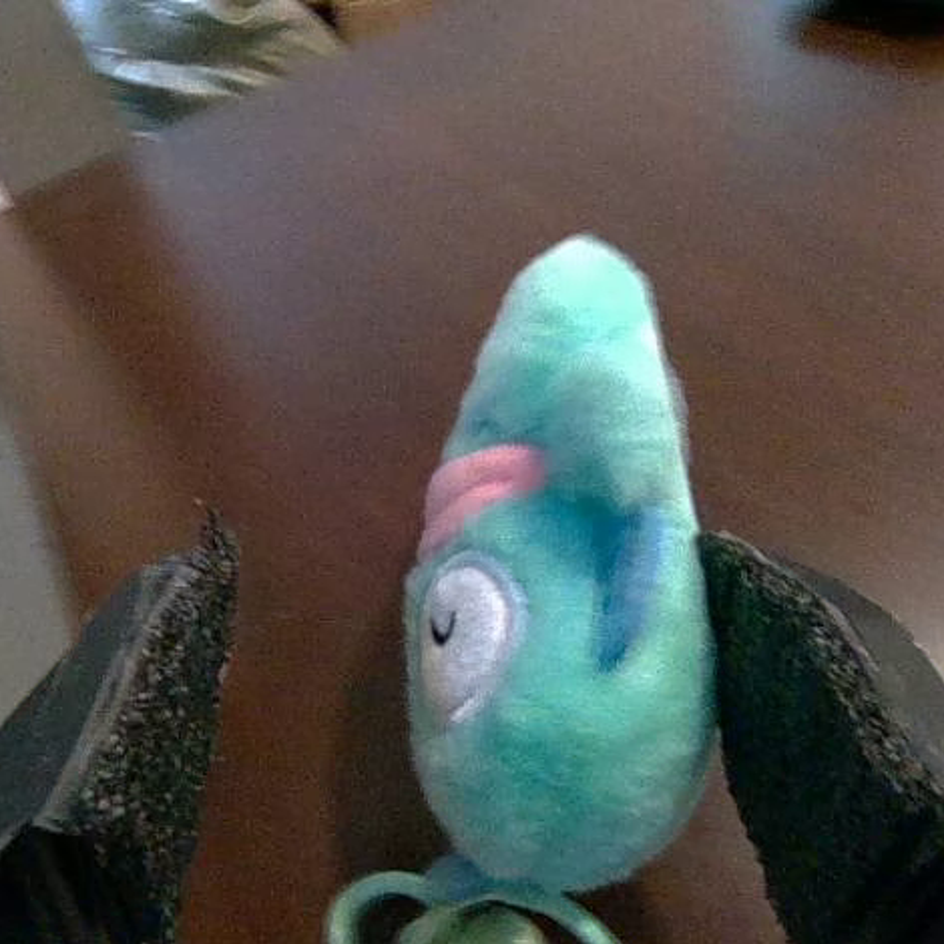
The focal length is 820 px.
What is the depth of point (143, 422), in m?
0.230
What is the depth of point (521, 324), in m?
0.122
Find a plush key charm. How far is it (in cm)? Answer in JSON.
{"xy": [557, 637], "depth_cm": 9.5}
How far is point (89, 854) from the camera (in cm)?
6.7
